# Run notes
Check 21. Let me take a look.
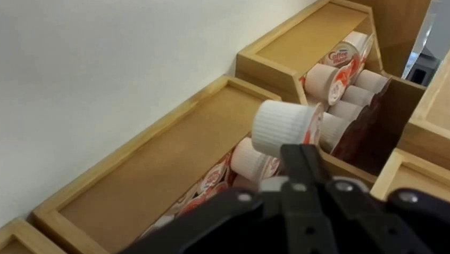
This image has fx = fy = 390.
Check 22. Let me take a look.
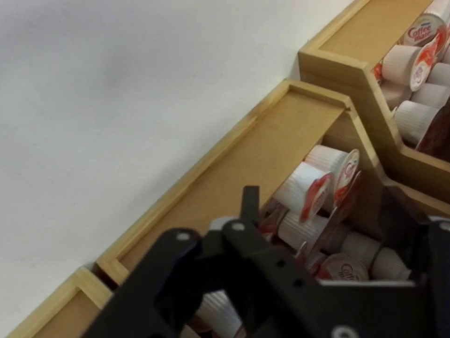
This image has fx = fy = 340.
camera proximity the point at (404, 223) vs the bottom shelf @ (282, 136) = the point at (404, 223)
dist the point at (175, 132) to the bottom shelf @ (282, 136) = 0.063 m
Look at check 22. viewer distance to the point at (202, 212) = 0.179 m
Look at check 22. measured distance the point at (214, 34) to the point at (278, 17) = 0.052 m
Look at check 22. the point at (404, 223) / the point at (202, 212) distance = 0.095 m
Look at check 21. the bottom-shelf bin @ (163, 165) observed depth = 0.220 m
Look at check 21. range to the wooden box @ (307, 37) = 0.329 m
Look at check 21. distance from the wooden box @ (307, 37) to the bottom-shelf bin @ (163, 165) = 0.179 m
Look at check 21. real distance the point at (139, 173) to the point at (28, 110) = 0.070 m
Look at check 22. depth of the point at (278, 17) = 0.201 m
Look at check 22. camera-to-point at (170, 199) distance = 0.185 m
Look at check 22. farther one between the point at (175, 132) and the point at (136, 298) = the point at (175, 132)
